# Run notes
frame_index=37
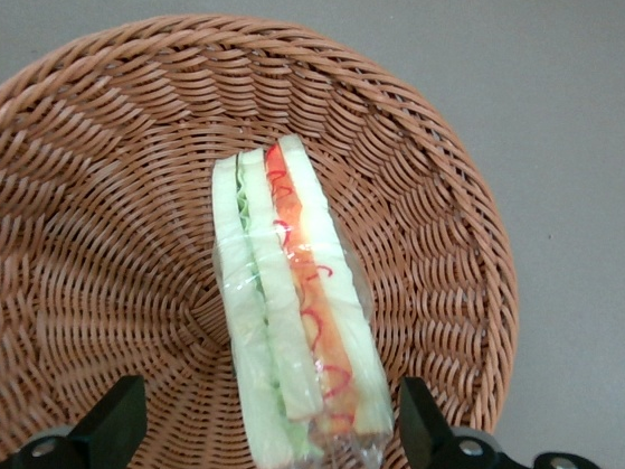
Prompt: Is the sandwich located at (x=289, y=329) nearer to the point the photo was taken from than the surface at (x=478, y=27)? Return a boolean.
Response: True

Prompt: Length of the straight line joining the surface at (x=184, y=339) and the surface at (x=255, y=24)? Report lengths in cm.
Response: 16.9 cm.

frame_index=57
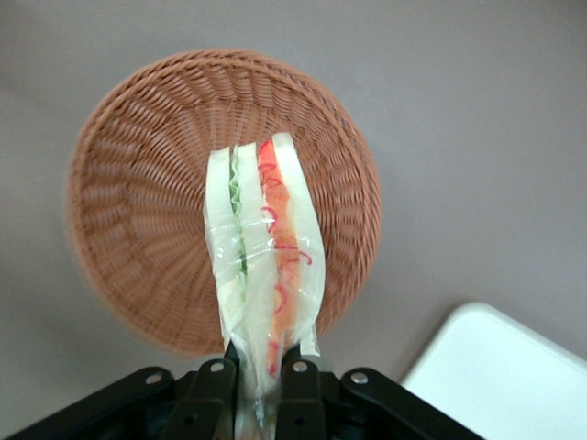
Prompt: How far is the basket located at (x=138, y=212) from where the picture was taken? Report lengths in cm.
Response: 37.3 cm.

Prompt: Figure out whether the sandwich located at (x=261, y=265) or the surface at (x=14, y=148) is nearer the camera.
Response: The sandwich located at (x=261, y=265).

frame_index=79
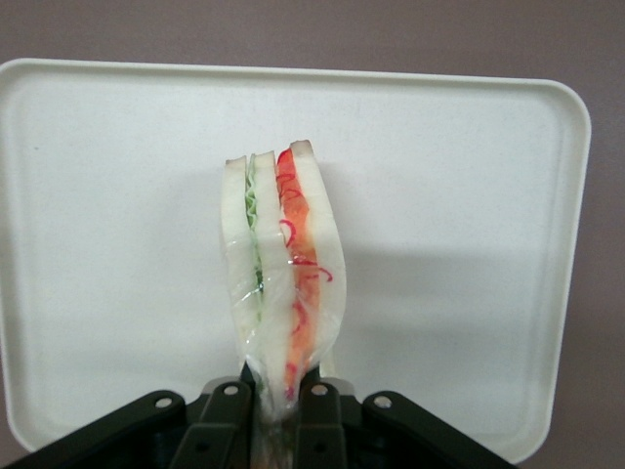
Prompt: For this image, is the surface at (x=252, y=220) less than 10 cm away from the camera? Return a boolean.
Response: False

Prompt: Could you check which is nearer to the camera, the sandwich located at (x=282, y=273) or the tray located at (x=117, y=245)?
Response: The sandwich.

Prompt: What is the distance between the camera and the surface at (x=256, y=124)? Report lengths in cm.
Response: 24.2 cm.

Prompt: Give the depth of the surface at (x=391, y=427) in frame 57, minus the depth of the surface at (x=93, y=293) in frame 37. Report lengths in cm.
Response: -14.7 cm.

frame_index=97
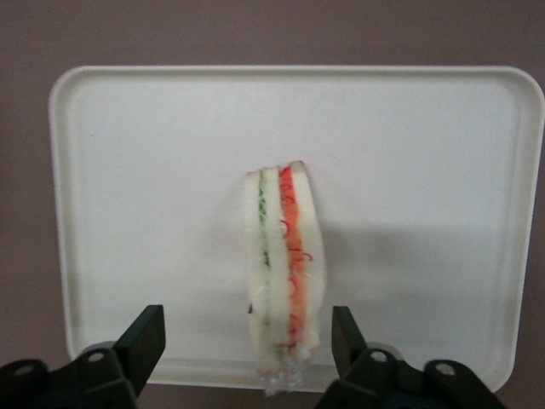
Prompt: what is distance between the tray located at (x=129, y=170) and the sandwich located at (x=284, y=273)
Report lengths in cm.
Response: 16.0 cm.

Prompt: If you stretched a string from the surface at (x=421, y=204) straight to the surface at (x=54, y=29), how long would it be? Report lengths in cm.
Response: 32.4 cm.

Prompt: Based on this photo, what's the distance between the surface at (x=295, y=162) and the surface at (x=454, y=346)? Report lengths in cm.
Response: 20.5 cm.

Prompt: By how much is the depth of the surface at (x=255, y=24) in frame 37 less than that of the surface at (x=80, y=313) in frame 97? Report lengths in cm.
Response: 9.6 cm.

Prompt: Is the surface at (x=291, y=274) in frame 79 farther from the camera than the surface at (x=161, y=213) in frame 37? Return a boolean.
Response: False

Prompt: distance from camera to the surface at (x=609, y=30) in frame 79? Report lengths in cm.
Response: 23.8 cm.

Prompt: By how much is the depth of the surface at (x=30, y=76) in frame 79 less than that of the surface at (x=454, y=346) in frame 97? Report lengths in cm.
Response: 4.3 cm.

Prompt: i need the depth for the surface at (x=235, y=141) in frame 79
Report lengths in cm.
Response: 24.4 cm.

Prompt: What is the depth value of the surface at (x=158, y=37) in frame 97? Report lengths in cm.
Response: 25.9 cm.

